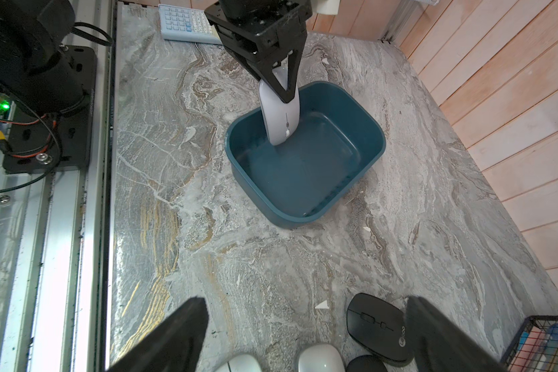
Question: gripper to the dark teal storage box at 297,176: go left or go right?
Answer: left

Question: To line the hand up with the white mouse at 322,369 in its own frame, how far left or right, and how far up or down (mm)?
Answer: right by 14 mm and down by 194 mm

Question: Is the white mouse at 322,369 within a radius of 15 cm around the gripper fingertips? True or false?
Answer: false

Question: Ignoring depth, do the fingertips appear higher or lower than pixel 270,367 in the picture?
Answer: higher

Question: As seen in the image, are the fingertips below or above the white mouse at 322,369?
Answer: above

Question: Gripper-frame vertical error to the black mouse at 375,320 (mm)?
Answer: down by 180 mm

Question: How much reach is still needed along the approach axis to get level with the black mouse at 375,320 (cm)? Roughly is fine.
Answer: 11 cm

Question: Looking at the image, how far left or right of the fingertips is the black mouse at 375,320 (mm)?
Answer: right by 81 mm

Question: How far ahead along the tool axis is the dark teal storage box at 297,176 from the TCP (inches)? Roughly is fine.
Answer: 10 in

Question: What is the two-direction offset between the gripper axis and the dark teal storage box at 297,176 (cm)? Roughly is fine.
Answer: left by 2 cm and down by 7 cm

